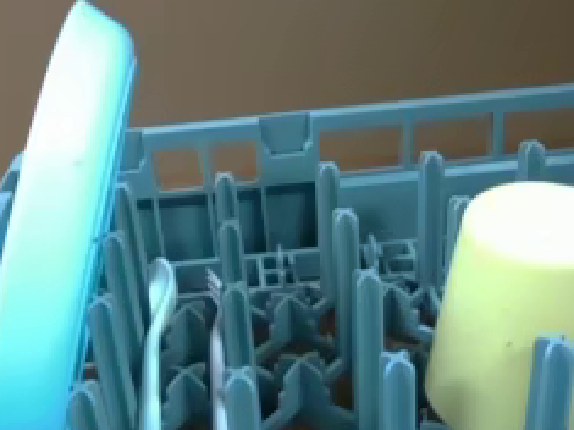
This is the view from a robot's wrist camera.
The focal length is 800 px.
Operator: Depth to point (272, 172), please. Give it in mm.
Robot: 457
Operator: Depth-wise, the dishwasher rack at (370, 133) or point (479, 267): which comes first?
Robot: point (479, 267)
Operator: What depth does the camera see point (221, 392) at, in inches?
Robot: 13.3
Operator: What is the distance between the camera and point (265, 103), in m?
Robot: 0.613
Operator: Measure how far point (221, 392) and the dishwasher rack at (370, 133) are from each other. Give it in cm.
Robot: 19.4
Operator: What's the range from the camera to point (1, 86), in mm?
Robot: 586
